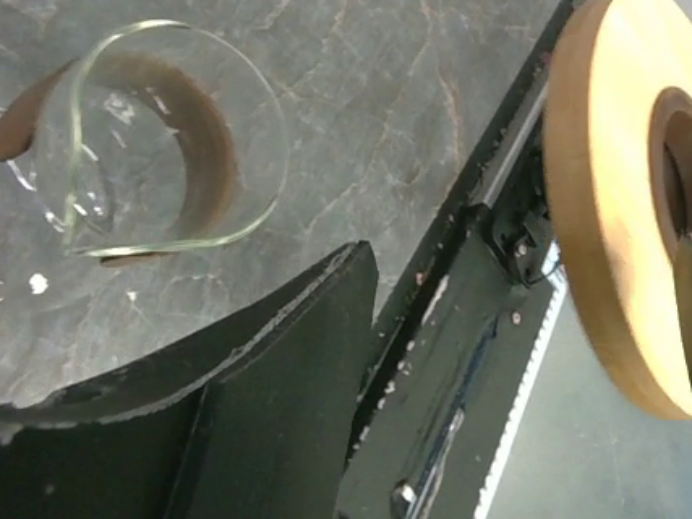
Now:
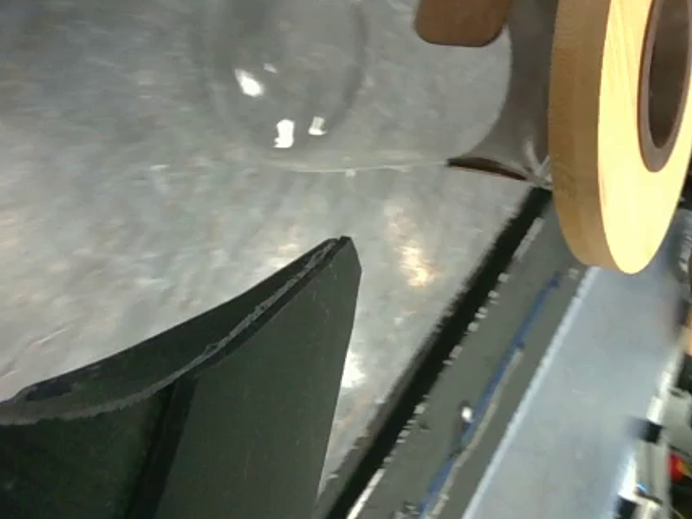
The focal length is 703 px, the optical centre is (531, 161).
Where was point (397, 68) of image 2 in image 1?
[164, 187]
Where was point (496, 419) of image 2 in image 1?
[458, 489]
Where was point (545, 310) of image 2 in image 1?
[491, 364]
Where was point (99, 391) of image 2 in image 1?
on the gripper
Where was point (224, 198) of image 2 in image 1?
out of view
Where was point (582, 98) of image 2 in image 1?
moved
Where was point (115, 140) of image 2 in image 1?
out of view
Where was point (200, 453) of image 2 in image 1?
on the gripper
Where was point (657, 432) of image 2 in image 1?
out of view
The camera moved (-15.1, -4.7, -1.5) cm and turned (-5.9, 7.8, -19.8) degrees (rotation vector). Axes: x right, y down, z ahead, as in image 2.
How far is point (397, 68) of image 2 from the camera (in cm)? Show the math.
In image 1: (164, 187)
Lens distortion: small
With the camera's turn undone = (164, 187) rotated by (5.9, -7.8, 19.8) degrees = (56, -41)
Shift in x = 56 - 397 = -341 px
Pixels from centre = 56 - 531 = -475 px
Depth = (focal length * move right - pixels from centre * move ahead) / shift = (703 * (-15.1) - (-475) * (-1.5)) / (-341) = (-10615.3 - 712.5) / (-341) = -11327.8 / (-341) = 33.2 cm
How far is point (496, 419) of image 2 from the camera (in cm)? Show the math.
In image 1: (458, 489)
Lens distortion: small
With the camera's turn undone = (458, 489) rotated by (5.9, -7.8, 19.8) degrees = (271, 356)
Shift in x = 271 - 496 = -225 px
Pixels from centre = 271 - 531 = -260 px
Depth = (focal length * move right - pixels from centre * move ahead) / shift = (703 * (-15.1) - (-260) * (-1.5)) / (-225) = (-10615.3 - 390) / (-225) = -11005.3 / (-225) = 48.9 cm
